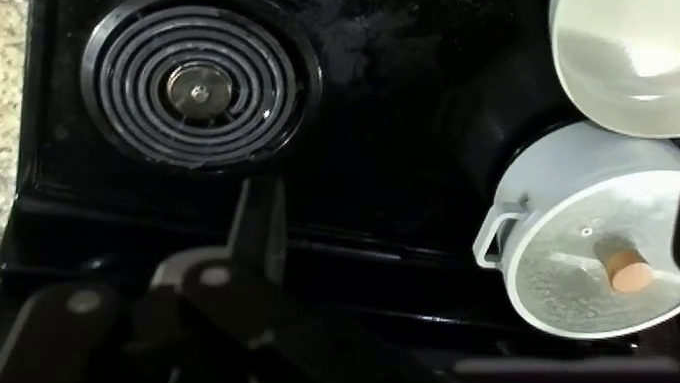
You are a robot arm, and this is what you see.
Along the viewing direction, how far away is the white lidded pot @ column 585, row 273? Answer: 31.3 inches
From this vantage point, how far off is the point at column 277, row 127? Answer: 29.9 inches
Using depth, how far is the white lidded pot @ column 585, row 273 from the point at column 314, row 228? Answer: 12.1 inches
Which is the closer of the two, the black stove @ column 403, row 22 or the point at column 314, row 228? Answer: the black stove @ column 403, row 22
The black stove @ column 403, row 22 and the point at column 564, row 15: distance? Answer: 6.1 inches
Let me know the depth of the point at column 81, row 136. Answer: 29.4 inches
